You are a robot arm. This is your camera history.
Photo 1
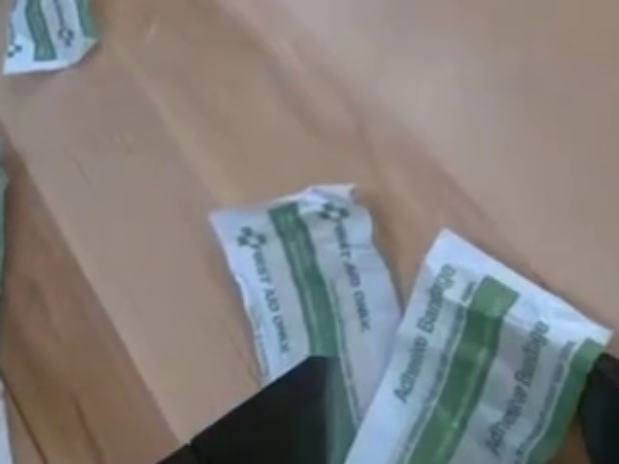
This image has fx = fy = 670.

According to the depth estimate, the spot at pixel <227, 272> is 14.8 cm from the camera.
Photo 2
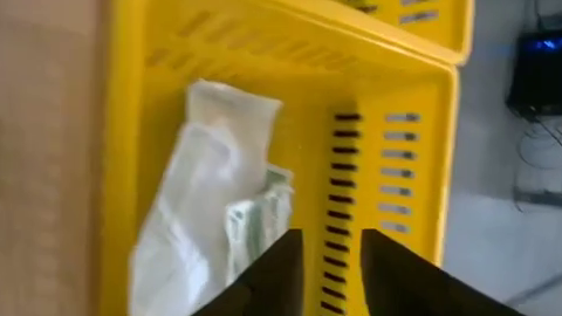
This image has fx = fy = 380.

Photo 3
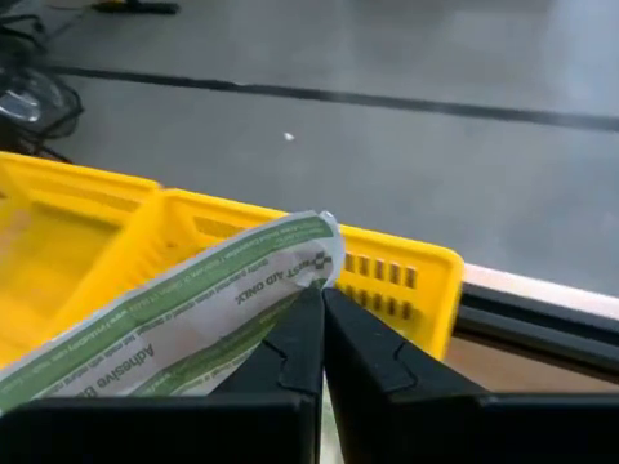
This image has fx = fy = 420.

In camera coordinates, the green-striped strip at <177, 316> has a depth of 10.5 cm.
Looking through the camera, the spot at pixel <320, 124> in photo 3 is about 166.3 cm away.
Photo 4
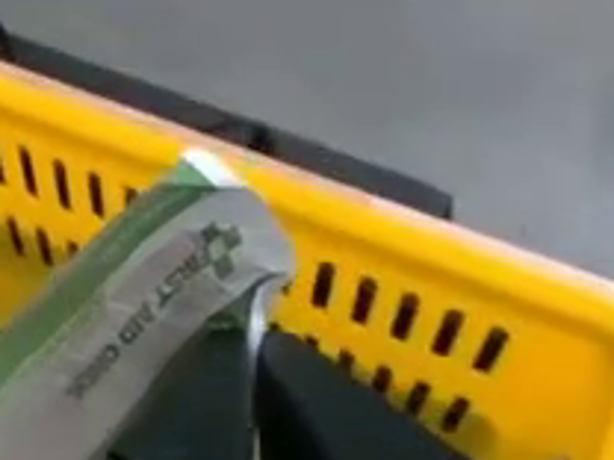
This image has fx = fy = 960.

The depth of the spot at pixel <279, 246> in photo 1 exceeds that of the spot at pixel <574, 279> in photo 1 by 3.3 cm.
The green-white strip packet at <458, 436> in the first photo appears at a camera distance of 11.3 cm.
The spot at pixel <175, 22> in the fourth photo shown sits 128.0 cm from the camera.
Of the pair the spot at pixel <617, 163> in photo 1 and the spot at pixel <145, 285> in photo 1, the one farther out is the spot at pixel <145, 285> in photo 1.
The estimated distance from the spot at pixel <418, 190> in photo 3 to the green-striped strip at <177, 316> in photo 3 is 134.2 cm.
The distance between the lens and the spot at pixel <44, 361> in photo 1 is 18.2 cm.
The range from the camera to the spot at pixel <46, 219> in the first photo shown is 18.5 cm.
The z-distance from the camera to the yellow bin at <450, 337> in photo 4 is 15.8 cm.
